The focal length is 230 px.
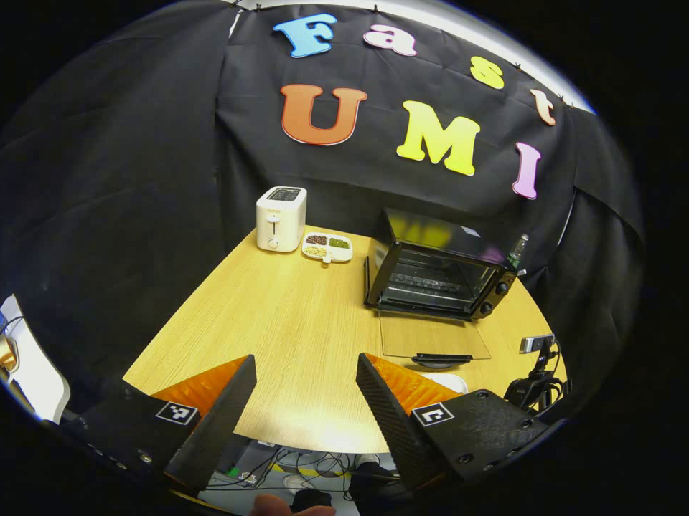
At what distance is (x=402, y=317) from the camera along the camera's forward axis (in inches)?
20.23

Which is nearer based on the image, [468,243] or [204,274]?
[468,243]

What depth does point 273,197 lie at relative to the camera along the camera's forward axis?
2.058 feet

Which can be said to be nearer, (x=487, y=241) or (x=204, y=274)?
(x=487, y=241)

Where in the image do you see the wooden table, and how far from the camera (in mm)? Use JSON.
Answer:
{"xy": [286, 322], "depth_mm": 433}

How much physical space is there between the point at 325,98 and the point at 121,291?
1.060 meters

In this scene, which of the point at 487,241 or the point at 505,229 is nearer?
the point at 487,241

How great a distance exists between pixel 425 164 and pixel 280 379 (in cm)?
95.9

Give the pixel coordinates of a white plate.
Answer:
(447, 381)

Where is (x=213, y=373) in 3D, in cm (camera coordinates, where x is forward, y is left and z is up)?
(10.1, 7.3, -7.7)

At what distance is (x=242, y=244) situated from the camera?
0.647m

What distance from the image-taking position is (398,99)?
69.2cm

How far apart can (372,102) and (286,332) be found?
935 millimetres

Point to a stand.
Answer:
(537,345)

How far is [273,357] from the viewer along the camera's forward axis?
351 millimetres

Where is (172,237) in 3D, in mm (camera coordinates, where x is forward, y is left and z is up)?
(637, 597, 87)

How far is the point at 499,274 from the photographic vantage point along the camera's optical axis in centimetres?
44.7

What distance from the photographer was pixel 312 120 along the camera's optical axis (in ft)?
2.387

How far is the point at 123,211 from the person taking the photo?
1.337 ft

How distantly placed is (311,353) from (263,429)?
0.184 m
